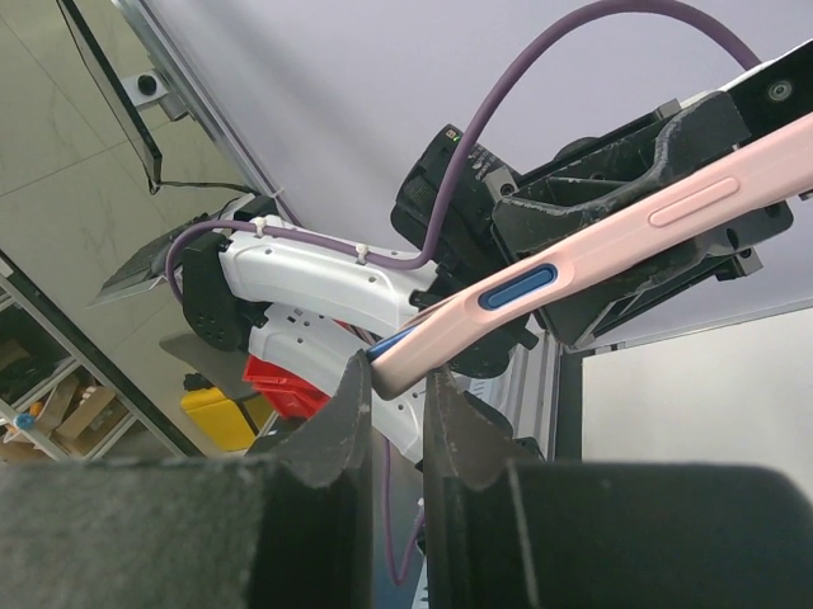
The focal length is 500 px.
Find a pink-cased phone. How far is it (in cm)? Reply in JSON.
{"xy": [766, 171], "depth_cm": 10.8}
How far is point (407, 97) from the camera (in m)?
0.605
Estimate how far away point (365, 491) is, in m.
0.080
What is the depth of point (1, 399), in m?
2.123
